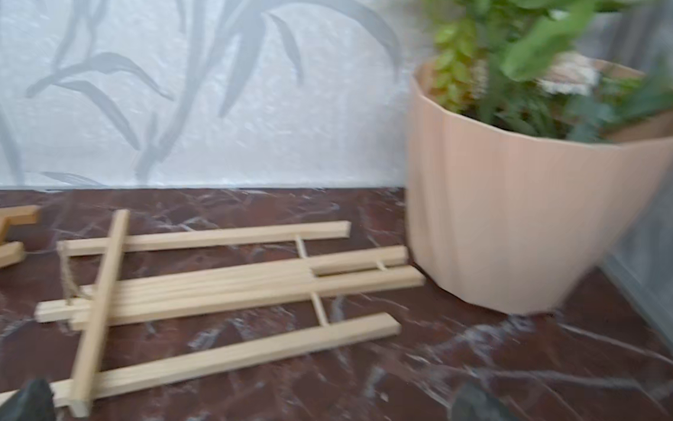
### how far away is the spot at pixel (106, 154) from the camera in this shot
Answer in centimetres.
53.9 cm

### how far away is the spot at pixel (207, 295) from the camera in this shot
Answer in centimetres.
39.3 cm

### how far away is the spot at pixel (523, 243) from the camera in this shot
Answer in centimetres.
35.9 cm

### how far away is the spot at pixel (576, 137) from the camera in this shot
Answer in centimetres.
37.3 cm

### how far away is the spot at pixel (185, 112) from the camera in this shot
Answer in centimetres.
52.1 cm

### how far away is the spot at pixel (469, 83) from the camera in this shot
Answer in centimetres.
42.2 cm

